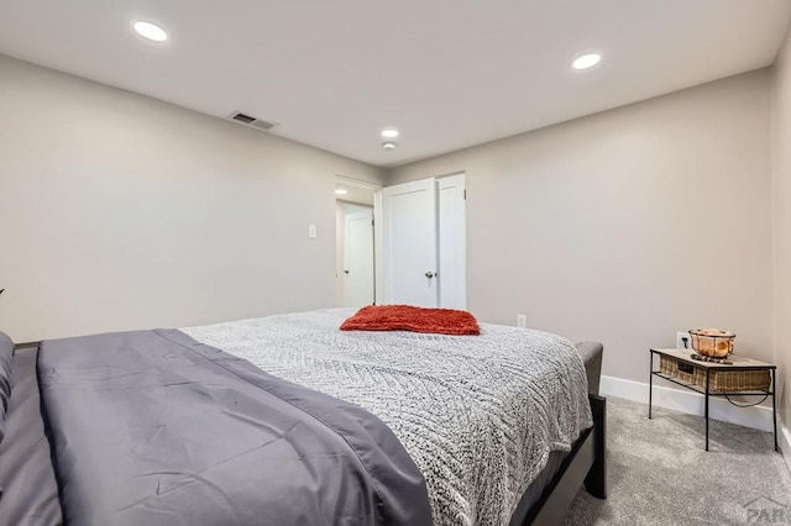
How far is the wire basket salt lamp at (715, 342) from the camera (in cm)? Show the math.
Edge pixels: (690, 339), (733, 346)
Physical size ≈ 25.1 cm
Size in pixels = √((733 - 690)² + (346 - 339)²) = 44 px
Focal length ≈ 350 px
Depth = focal length × physical size / size in pixels = 350 × 25.1 / 44 = 199.7 cm
